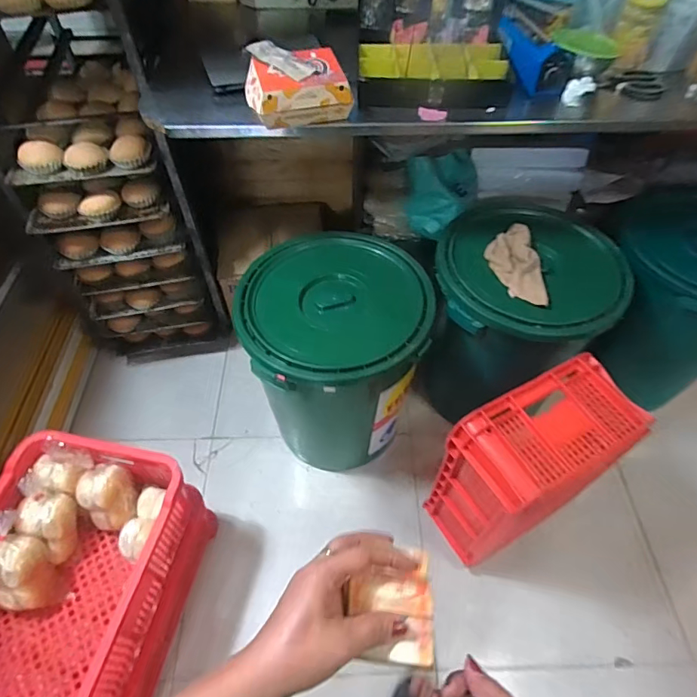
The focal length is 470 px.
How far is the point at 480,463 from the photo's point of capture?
2.820ft

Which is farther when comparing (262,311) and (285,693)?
(262,311)

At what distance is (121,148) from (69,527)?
87.3 centimetres

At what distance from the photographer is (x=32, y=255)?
1340 mm

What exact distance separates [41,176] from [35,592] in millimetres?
926

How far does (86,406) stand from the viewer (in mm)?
1485

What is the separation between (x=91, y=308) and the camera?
139.7 centimetres

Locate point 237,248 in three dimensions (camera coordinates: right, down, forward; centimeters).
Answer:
(-35.2, -31.8, 148.4)

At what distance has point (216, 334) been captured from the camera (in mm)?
1618

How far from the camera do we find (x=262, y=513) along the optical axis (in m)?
1.313

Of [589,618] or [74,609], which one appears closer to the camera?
[74,609]

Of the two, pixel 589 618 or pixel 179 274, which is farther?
pixel 179 274

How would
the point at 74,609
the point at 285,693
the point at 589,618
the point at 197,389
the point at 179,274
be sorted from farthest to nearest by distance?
the point at 197,389 → the point at 179,274 → the point at 589,618 → the point at 74,609 → the point at 285,693

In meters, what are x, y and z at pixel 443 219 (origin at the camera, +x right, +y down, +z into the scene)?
(0.265, -0.362, 1.306)

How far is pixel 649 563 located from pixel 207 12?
1.813m

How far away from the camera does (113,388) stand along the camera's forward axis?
1.540 meters

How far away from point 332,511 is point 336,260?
693 mm

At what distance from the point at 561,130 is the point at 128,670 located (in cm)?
151.1

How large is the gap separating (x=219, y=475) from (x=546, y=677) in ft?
3.114

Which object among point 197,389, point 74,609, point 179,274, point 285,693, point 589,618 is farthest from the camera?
point 197,389

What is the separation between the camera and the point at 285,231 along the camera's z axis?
1551 millimetres

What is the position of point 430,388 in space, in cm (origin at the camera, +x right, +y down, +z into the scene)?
(24.9, 12.3, 142.2)

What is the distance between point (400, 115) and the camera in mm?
947
